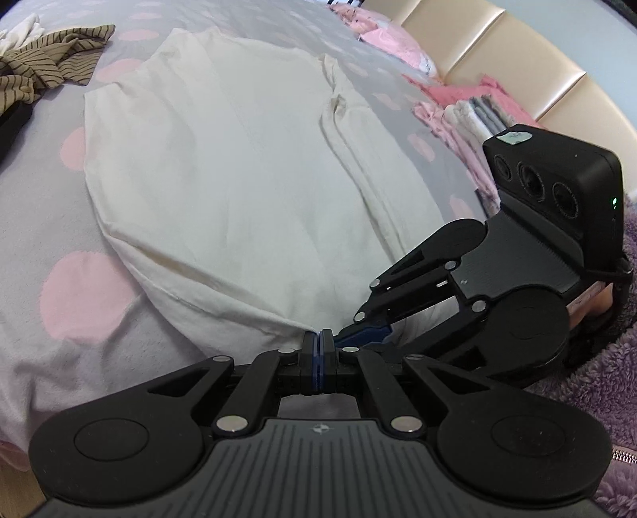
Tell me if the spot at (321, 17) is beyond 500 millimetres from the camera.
Yep.
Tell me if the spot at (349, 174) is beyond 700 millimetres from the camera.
Nope.
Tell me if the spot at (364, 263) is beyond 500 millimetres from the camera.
Nope.
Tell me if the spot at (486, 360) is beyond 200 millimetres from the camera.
Nope.
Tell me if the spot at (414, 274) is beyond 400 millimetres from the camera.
Nope.
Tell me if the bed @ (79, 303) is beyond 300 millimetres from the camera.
Nope.
